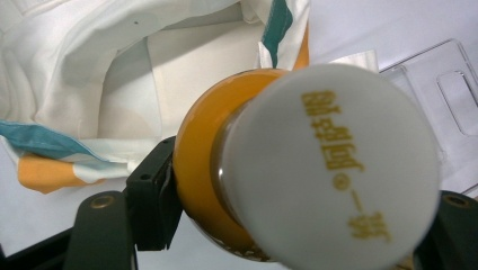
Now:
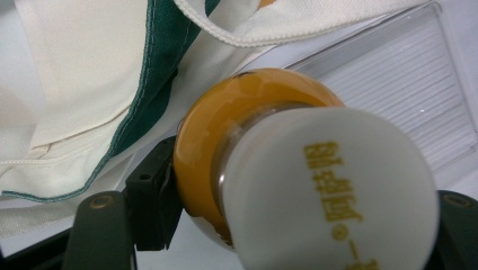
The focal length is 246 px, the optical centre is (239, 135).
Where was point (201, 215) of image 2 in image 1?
on the gripper
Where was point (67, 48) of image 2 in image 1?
[176, 94]
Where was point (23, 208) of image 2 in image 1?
hidden
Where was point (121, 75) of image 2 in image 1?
hidden
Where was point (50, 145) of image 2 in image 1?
hidden
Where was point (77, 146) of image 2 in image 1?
hidden
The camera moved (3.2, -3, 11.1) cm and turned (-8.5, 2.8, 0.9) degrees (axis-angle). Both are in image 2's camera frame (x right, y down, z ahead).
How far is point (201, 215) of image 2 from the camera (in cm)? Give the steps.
In image 1: it moves with the camera, so can't triangulate
Depth by eye ≈ 9.2 cm
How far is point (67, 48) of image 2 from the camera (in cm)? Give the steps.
In image 1: (176, 94)
Lens distortion: small
With the camera's turn undone = (176, 94) rotated by (8.5, -2.8, -0.9) degrees = (159, 56)
Disparity in x = 159 − 67 = 92 px
Pixels from centre = 159 − 239 = -80 px
Depth = (focal length × move right − pixels from centre × move ahead) ÷ disparity = (246 × 3.2 − (-80) × 11.1) ÷ 92 = (787.2 − (-888)) ÷ 92 = 1675.2 ÷ 92 = 18.2 cm
